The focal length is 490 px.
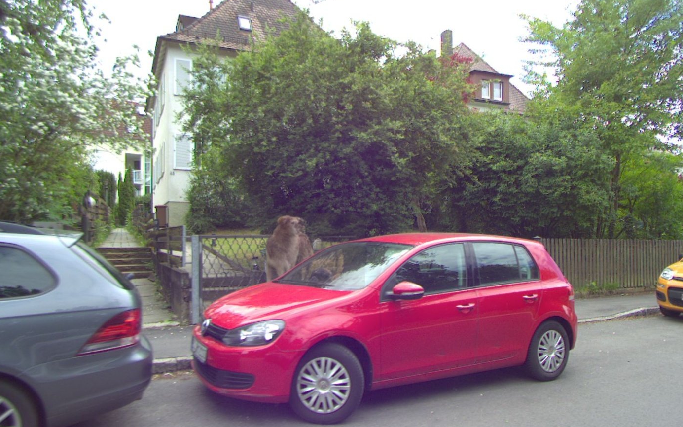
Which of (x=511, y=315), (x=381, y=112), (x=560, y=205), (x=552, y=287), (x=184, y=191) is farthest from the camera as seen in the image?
(x=184, y=191)

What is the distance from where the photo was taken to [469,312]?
176 inches

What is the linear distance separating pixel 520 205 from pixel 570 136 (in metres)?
2.02

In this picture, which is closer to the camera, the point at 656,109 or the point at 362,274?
the point at 362,274

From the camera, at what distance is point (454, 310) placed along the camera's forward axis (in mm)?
4352

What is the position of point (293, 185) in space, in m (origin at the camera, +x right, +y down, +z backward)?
(-0.95, -0.53, -9.58)

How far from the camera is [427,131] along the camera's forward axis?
28.2 ft

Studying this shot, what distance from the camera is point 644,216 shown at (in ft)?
45.1

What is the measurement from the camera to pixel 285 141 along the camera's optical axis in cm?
841

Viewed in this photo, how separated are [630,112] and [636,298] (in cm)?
447

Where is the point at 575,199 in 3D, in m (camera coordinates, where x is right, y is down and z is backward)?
(5.55, -0.31, -11.54)

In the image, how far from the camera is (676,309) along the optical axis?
916 cm

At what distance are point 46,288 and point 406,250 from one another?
9.07 ft

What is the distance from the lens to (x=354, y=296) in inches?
156

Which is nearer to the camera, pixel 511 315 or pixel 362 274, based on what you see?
pixel 362 274

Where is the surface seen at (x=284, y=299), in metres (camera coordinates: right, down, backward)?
(-0.45, 0.66, -3.85)

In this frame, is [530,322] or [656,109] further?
[656,109]

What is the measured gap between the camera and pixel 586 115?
12.2 metres

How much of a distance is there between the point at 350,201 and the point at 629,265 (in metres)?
7.69

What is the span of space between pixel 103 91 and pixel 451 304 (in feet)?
16.3

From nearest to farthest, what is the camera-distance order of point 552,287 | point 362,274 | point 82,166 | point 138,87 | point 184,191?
1. point 362,274
2. point 552,287
3. point 138,87
4. point 82,166
5. point 184,191

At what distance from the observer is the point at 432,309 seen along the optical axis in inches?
167

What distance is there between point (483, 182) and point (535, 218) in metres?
2.30
